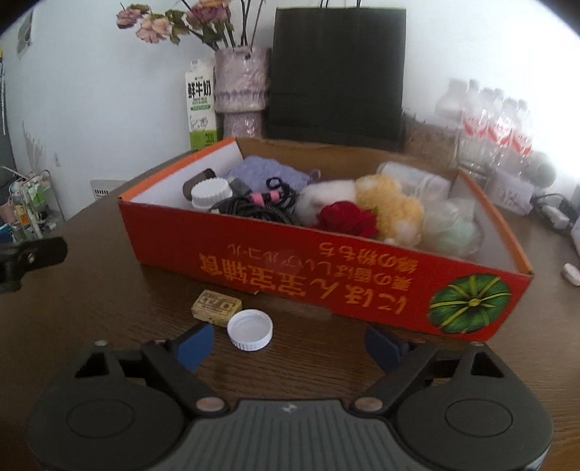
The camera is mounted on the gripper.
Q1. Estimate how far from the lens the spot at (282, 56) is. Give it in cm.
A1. 40.4 cm

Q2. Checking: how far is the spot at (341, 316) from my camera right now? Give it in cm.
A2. 19.3 cm

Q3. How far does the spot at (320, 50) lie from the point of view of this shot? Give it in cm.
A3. 37.9 cm

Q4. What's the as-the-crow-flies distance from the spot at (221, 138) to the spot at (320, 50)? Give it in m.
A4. 0.323 m

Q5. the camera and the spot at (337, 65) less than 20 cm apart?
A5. no

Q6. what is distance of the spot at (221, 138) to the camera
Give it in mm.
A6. 595 mm

